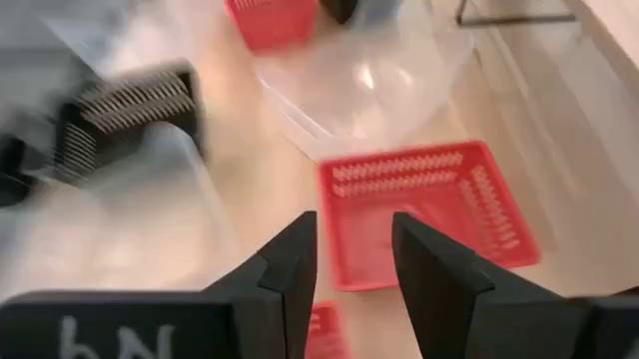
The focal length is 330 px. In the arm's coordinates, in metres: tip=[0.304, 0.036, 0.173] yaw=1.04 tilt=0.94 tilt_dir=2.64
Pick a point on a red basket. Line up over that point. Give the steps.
Red basket: at (437, 182)
Spot straight below the gripper: (337, 329)
Offset right in the image ≈ 0.106 m
Offset up in the image ≈ 0.139 m
Image right, in the arm's axes = (cos(yaw), sin(yaw)) = (cos(1.04), sin(1.04)) = (0.506, 0.862)
Image up, in the arm's axes = (-sin(yaw), cos(yaw)) = (-0.862, 0.506)
Move = offset right × image right + offset up × image up = 0.106 × (0.506, 0.862) + 0.139 × (-0.862, 0.506) = (-0.066, 0.162) m
Goal = tip + move = (0.304, 0.036) + (-0.066, 0.162) = (0.238, 0.198) m
Length of the move = √((-0.066)² + 0.162²) = 0.175 m
Already lined up (within 0.02 m)? 0.175 ≥ 0.02, so no
